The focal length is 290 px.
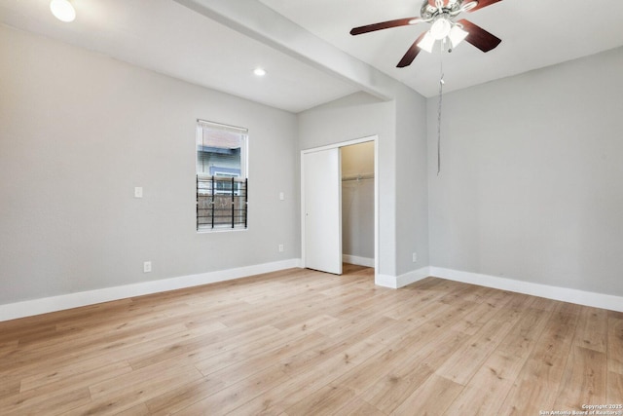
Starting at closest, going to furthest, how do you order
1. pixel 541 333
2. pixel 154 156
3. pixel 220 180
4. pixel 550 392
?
1. pixel 550 392
2. pixel 541 333
3. pixel 154 156
4. pixel 220 180

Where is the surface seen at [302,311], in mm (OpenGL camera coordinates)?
(-94, -1047, -2910)

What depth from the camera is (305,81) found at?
3703 mm

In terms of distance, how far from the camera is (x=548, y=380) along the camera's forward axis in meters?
1.75

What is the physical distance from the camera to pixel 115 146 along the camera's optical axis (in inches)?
126

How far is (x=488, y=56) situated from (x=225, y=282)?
4.19m

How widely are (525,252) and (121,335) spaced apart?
14.2 feet

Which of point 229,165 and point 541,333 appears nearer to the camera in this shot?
point 541,333

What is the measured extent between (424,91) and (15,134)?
4.69 meters

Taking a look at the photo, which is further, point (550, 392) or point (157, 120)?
point (157, 120)

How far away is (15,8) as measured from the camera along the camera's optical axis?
238 centimetres

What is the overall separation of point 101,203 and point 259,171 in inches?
81.9

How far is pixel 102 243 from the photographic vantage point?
3109 millimetres

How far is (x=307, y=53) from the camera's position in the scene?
2.64 m

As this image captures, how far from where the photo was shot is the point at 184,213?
12.2 ft

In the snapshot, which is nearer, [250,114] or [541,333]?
[541,333]

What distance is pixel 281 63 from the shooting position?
3244mm

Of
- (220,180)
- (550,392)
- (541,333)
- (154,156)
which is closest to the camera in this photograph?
(550,392)

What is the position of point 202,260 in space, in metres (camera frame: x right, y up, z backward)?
(-1.47, -0.71, -3.89)

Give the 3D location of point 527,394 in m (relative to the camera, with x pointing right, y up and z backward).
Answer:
(1.22, -1.06, -1.63)

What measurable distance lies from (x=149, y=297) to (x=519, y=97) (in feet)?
16.5

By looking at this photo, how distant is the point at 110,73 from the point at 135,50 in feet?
1.51

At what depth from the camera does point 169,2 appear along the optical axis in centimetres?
226
